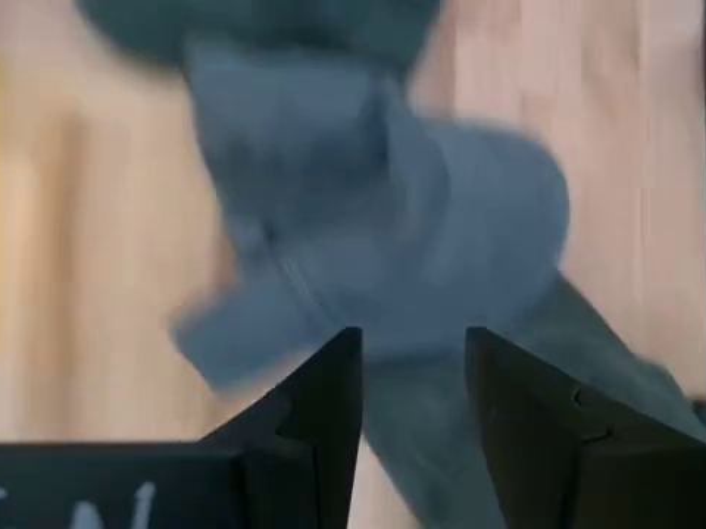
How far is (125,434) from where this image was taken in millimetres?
257

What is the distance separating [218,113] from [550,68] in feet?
0.733

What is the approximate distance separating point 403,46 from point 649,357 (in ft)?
0.887

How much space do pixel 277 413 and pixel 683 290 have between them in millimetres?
365

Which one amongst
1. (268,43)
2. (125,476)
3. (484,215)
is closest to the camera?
(125,476)

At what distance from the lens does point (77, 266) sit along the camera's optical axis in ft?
0.845

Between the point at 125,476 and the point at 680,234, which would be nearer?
the point at 125,476

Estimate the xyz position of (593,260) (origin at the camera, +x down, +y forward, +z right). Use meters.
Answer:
(-0.003, 0.319, 0.165)

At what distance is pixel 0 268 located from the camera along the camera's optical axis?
0.250 meters

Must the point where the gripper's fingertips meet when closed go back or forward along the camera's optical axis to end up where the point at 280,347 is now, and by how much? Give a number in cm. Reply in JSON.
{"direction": "forward", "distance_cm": 14.6}

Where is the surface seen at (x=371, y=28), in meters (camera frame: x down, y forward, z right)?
(-0.144, 0.291, 0.011)

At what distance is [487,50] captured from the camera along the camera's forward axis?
1.023 ft

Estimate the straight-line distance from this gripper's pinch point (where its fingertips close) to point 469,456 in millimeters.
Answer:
187

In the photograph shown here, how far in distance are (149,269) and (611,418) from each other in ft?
0.820

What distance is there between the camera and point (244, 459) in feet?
0.123

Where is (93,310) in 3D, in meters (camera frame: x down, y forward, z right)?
(0.025, 0.258, -0.138)

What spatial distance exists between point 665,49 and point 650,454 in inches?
15.70

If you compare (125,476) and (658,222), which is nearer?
(125,476)

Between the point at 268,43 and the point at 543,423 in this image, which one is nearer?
the point at 543,423

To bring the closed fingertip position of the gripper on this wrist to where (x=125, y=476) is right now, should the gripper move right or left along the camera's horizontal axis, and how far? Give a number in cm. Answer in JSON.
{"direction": "left", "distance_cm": 3.1}

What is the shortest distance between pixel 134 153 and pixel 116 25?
7.2 centimetres

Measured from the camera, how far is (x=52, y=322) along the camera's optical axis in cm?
25.4

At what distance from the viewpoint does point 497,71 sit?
313 millimetres

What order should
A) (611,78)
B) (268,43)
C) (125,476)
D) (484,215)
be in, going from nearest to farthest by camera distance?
(125,476) < (484,215) < (268,43) < (611,78)

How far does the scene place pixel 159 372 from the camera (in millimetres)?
263

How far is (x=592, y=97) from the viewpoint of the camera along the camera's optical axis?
325mm

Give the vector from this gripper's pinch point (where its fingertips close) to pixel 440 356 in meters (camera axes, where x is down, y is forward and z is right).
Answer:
(0.032, 0.157, 0.035)
